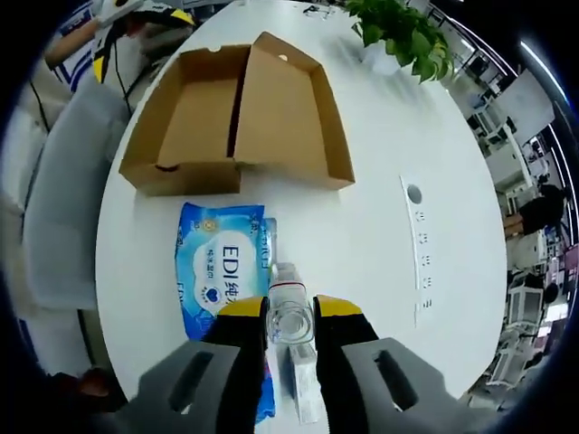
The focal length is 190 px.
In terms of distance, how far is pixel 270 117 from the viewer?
233 millimetres

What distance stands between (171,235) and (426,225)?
1.437 ft

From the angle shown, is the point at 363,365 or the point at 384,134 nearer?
the point at 363,365

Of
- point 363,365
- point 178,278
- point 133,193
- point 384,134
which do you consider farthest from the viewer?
point 384,134

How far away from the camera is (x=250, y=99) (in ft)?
0.71

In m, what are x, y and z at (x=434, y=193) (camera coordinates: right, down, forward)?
(0.315, -0.043, 0.326)

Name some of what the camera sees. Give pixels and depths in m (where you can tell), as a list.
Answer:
- clear plastic bottle (289, 317)
- box (241, 117): 0.198 m
- socket strip (416, 234): 0.290 m
- small white carton (302, 380)
- blue wipes pack (223, 262): 0.200 m

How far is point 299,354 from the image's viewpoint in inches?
6.99

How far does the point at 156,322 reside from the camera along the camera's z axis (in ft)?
0.63

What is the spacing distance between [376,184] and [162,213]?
351mm

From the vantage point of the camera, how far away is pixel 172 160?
0.856 ft

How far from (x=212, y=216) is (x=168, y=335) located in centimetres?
19.4

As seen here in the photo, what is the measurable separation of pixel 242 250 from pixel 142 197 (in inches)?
7.85

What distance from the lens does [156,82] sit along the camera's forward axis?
31.3 cm

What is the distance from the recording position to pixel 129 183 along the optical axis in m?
0.24

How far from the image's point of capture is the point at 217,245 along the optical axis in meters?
0.20

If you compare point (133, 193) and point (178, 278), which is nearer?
point (178, 278)

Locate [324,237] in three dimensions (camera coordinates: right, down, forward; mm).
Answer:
(48, 33, 265)
